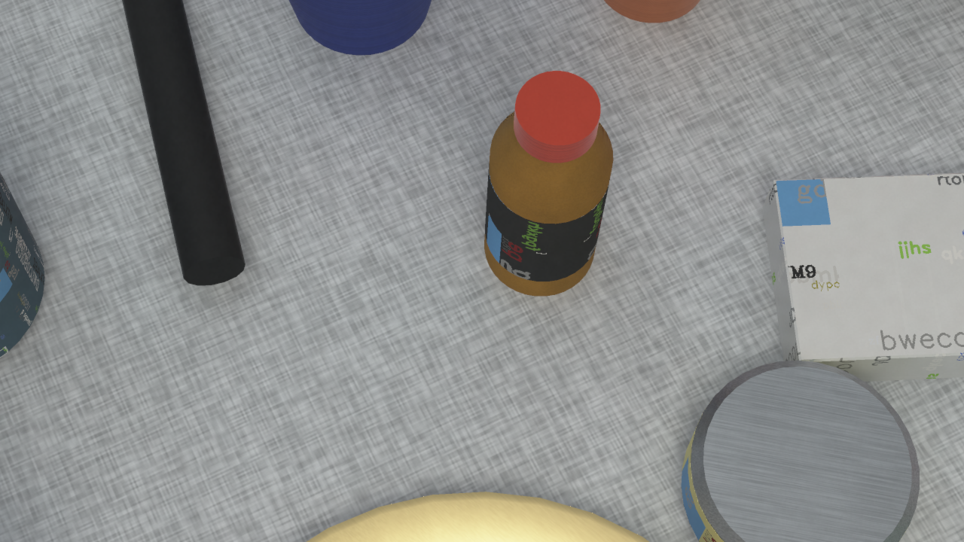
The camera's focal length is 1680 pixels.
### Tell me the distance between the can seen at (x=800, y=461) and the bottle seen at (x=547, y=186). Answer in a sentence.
It comes to 138 mm.

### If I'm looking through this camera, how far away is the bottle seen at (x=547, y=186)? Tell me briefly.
Somewhere near 601 mm.

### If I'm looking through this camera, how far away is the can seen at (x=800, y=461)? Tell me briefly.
Roughly 618 mm from the viewpoint.

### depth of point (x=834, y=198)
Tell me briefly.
Estimated at 673 mm.

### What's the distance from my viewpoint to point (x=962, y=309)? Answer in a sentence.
The camera is 654 mm from point (x=962, y=309).

